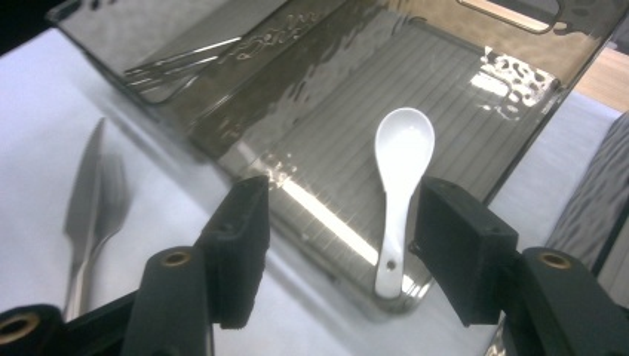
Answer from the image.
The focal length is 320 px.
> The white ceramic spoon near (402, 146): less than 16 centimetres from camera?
No
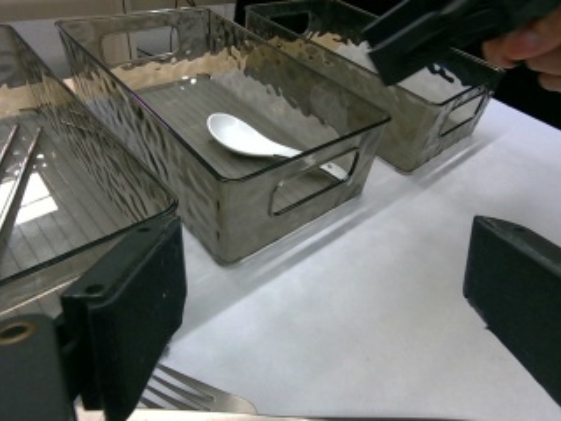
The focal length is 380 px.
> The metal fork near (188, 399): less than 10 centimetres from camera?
No
